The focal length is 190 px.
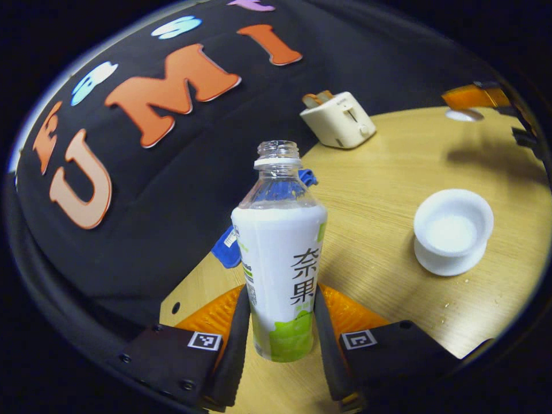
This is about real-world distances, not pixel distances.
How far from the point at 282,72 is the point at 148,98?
423 millimetres

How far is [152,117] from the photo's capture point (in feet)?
1.126

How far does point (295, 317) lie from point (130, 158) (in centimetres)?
51.6

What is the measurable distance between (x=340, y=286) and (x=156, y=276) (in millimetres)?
546

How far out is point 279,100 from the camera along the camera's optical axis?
50.6 cm

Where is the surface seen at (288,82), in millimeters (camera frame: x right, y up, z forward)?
(40, 472, 480)

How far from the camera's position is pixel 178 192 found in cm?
43.9

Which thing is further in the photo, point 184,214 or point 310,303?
point 184,214

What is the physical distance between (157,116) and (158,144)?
3.50 inches

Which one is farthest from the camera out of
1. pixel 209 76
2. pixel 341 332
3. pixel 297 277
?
pixel 209 76

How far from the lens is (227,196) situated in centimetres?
51.0

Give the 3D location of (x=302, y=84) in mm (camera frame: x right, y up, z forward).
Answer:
(87, 473, 492)

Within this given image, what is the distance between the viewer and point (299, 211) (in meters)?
0.091

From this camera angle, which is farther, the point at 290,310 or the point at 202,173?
the point at 202,173

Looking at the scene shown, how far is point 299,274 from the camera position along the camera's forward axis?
97mm

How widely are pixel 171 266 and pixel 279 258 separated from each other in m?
0.527

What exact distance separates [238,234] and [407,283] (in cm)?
17.4

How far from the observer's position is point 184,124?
395 mm

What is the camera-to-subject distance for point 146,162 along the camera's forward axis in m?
0.376

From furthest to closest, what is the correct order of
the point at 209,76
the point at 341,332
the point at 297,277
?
the point at 209,76, the point at 297,277, the point at 341,332

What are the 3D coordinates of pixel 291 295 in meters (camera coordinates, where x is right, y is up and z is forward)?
(0.009, -0.061, 0.098)

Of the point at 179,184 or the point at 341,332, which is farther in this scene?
the point at 179,184

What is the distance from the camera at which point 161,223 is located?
1.423ft
